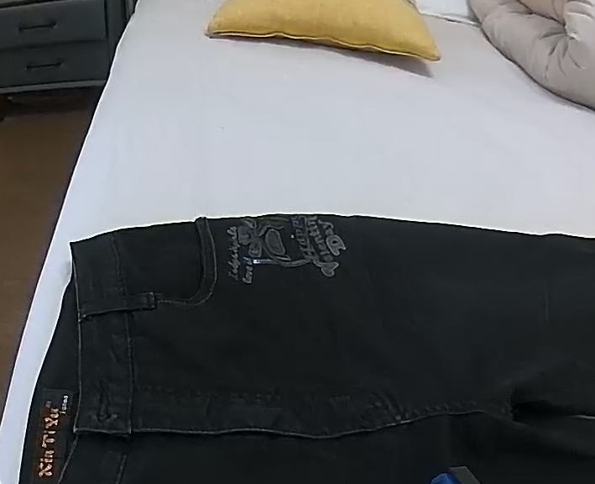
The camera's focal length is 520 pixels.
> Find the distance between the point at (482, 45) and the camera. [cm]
123.6 cm
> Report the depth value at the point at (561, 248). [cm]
55.7 cm
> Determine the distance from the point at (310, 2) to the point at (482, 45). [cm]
53.8 cm
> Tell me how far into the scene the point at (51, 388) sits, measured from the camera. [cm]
31.5 cm
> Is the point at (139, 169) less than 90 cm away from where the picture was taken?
yes
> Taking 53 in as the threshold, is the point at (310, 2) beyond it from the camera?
no
